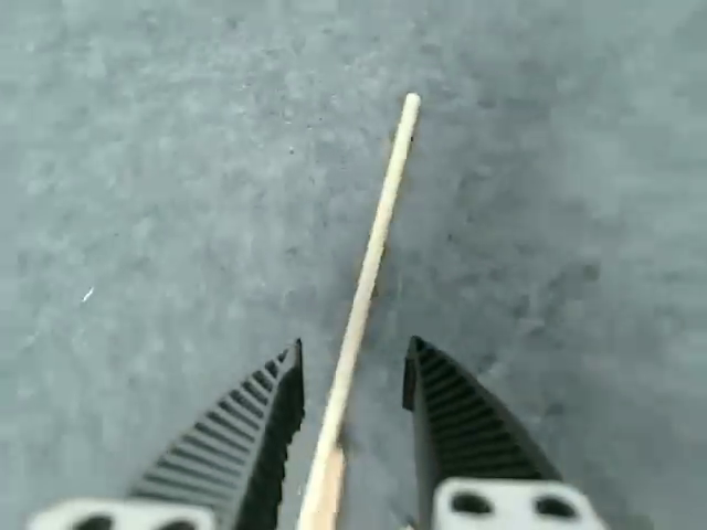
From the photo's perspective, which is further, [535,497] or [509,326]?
[509,326]

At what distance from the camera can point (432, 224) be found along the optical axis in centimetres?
18.1

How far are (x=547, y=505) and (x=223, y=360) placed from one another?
0.132m

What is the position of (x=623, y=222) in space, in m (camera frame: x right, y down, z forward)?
(0.094, -0.015, 0.173)

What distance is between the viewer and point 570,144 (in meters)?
0.180

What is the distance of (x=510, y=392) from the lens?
17.0cm

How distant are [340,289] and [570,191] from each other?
89 mm

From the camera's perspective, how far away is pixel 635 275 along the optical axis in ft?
0.555

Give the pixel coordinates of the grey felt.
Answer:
[134,166]

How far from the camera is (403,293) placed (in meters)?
0.178

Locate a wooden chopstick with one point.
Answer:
[375,236]

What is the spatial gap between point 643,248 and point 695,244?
1.6 cm

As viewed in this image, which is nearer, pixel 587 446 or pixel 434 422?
pixel 434 422

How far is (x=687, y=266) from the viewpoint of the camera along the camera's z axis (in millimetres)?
167

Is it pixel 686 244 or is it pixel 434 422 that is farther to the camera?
pixel 686 244

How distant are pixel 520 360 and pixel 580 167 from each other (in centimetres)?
7.2

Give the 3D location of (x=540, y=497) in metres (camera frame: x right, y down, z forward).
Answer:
(0.028, 0.034, 0.074)

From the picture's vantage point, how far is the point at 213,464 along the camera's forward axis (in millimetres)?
85

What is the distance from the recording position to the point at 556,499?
0.074 meters
